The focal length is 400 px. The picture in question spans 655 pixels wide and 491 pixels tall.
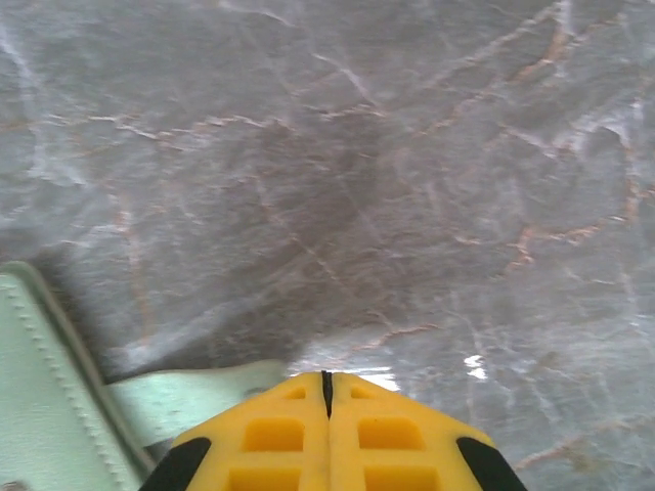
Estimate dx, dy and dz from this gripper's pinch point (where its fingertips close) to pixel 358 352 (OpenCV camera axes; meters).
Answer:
(0.007, -0.003, 0.022)

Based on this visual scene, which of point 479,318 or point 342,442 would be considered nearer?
point 342,442

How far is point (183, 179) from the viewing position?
10.4 cm

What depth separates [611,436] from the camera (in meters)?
0.124

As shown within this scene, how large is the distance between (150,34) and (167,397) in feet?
0.314

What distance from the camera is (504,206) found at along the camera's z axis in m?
0.108

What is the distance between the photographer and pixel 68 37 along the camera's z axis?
9.6 cm

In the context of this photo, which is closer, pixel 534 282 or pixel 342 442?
pixel 342 442

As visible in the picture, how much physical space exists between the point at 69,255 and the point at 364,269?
0.080m

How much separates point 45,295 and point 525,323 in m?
0.134

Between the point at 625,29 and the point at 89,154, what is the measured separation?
140mm

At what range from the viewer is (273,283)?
0.110 m

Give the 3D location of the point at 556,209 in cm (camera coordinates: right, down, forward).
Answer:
(6.1, -0.9, 10.9)

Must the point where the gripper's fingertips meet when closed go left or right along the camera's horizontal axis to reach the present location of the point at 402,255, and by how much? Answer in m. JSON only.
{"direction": "right", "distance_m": 0.019}

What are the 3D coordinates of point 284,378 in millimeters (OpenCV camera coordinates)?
(-14, 39, 115)

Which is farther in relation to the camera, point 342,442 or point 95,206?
point 95,206

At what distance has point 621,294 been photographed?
114mm

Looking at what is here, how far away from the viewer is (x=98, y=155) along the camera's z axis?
0.102 meters

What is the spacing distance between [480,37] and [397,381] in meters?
0.096

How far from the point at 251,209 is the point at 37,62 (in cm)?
6.3

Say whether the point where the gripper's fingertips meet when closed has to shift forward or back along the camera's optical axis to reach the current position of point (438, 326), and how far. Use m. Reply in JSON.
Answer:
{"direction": "forward", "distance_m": 0.021}

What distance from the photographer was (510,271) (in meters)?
0.112

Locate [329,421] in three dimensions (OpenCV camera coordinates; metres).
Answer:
(0.000, 0.030, 0.067)

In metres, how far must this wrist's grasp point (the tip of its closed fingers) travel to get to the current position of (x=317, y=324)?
0.024

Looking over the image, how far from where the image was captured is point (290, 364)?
0.115 m
